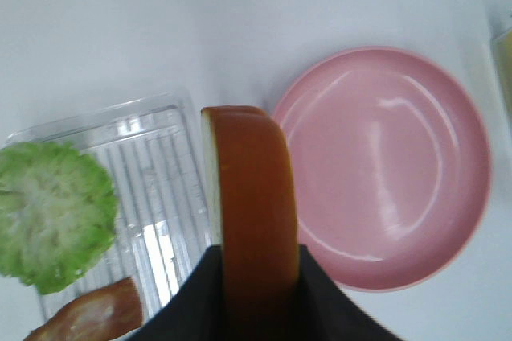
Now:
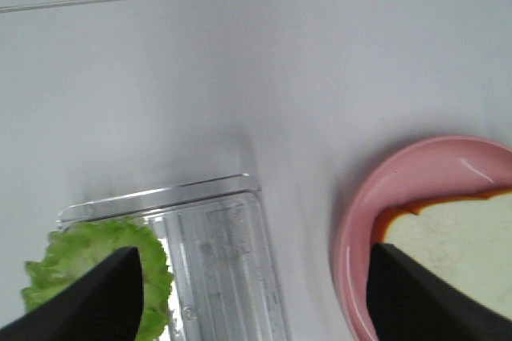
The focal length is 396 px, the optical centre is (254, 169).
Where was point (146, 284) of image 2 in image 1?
[91, 204]
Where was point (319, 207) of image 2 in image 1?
hidden
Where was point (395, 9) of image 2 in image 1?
out of view
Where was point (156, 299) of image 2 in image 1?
[101, 218]
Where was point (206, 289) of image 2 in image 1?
[148, 208]
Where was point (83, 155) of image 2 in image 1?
[26, 98]
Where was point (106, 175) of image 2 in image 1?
[48, 114]
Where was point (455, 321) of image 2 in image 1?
on the gripper
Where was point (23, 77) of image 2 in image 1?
out of view
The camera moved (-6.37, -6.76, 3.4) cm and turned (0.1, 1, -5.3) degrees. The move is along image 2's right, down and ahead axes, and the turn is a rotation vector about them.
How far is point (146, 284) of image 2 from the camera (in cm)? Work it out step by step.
In image 1: (91, 204)
Lens distortion: small
Corrected for the turn = (91, 204) rotated by (-0.1, -1, 5.3) degrees = (80, 189)
Shift in y = 189 - 284 = -95 px
Pixels from centre = 189 - 169 = 20 px
Depth = (focal length · move down - pixels from centre · move ahead) / shift = (396 · (-6.76) - 20 · 3.4) / (-95) = (-2676.96 - 68) / (-95) = -2744.96 / (-95) = 28.9 cm
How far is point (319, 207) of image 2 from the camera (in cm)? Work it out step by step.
In image 1: hidden, so can't triangulate
Estimated depth ≈ 32.9 cm
